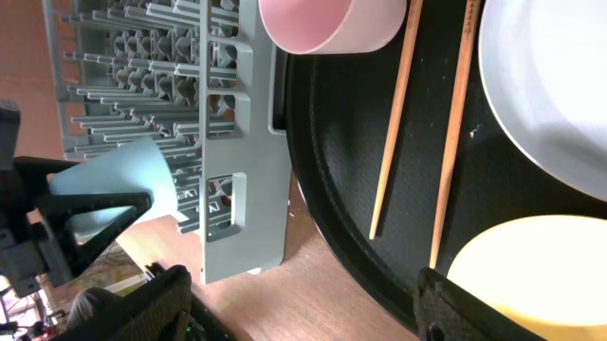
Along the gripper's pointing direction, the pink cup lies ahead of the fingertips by 15.3 cm.
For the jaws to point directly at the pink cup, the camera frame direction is up.
